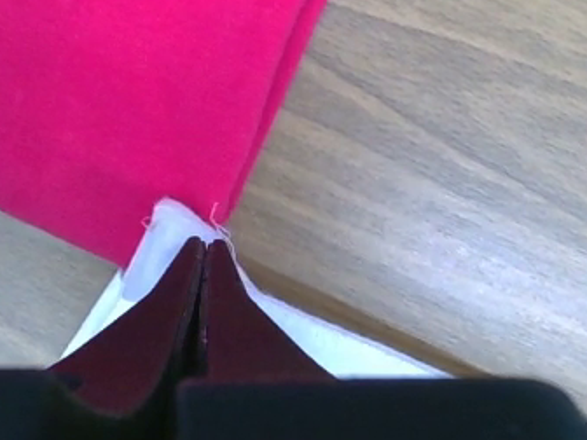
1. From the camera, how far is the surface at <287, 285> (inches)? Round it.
The surface at <287, 285> appears at a camera distance of 7 in.
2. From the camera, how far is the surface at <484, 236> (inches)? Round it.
The surface at <484, 236> appears at a camera distance of 8 in.
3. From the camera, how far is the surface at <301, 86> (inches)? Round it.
The surface at <301, 86> appears at a camera distance of 7 in.
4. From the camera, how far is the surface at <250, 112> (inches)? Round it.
The surface at <250, 112> appears at a camera distance of 6 in.
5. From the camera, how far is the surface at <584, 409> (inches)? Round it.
The surface at <584, 409> appears at a camera distance of 8 in.
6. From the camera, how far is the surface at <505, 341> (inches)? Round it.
The surface at <505, 341> appears at a camera distance of 8 in.
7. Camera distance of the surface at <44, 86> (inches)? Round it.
Measured from the camera, the surface at <44, 86> is 6 in away.
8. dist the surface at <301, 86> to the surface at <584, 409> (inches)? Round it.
The surface at <301, 86> and the surface at <584, 409> are 5 in apart.
